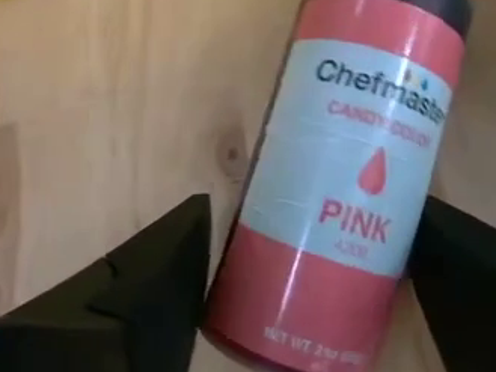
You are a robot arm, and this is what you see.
**Question:** What lateral and vertical jog brings the TCP onto the line toward the pink food-colour bottle? In cm, please. Return JSON. Positive means right and down.
**Answer:** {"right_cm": 0.1, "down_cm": -2.3}

